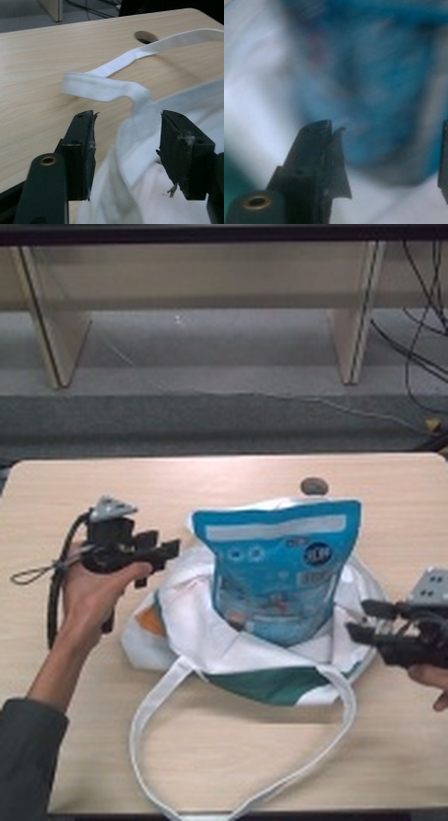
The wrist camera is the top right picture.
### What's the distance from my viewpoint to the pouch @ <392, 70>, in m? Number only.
0.161

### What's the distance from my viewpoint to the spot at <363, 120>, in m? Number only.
0.190

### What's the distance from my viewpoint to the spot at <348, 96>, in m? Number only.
0.183

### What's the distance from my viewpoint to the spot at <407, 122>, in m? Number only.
0.182

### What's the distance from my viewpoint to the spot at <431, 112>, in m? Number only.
0.174

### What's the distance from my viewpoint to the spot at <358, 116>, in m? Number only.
0.189

